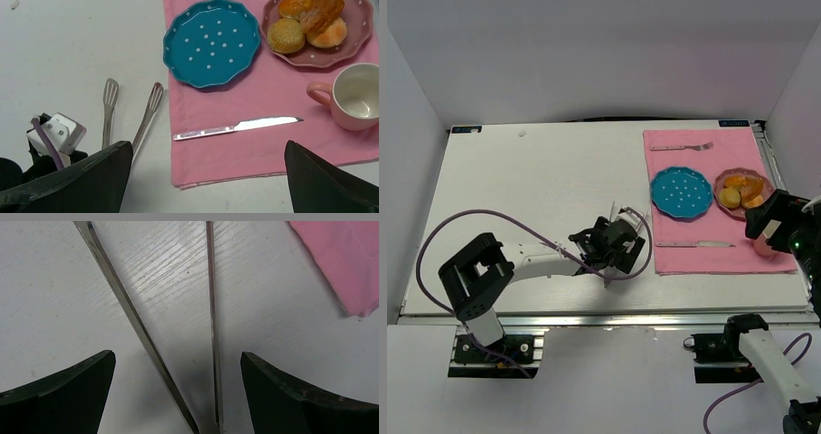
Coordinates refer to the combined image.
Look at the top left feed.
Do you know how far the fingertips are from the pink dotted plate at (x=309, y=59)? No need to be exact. 425 mm
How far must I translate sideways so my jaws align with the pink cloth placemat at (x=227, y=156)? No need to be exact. right: 18 mm
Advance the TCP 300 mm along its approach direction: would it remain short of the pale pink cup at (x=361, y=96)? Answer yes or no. no
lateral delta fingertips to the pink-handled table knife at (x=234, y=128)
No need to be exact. right: 32 mm
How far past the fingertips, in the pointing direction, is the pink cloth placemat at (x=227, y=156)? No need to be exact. 186 mm
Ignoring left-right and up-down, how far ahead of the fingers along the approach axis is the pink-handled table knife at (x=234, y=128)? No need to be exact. 232 mm
